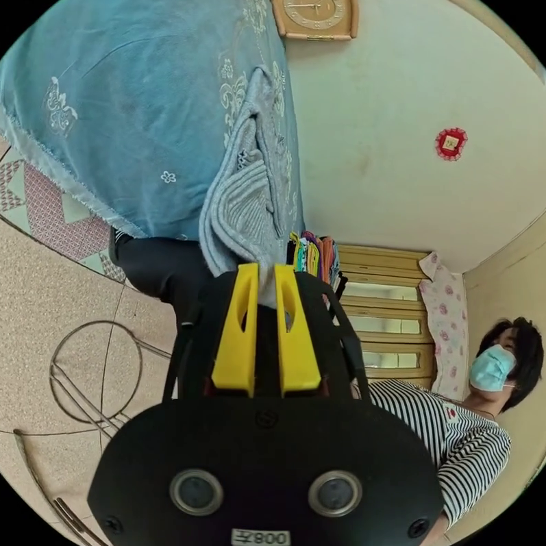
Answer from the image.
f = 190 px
Prompt: Point [245, 144] further away than point [293, 198]? Write 1 for yes and 0 for no.
Response: 0

Prompt: In terms of distance to the camera, which is greater: point [125, 170] or point [368, 111]?
Response: Point [368, 111]

Prompt: How far away from the viewer does point [240, 112] sit?
Response: Approx. 206 mm

Prompt: depth of point [386, 368]
Response: Approx. 1224 mm

Prompt: Work out how far point [401, 205] is from the camera's viewpoint.
Response: Approx. 1079 mm

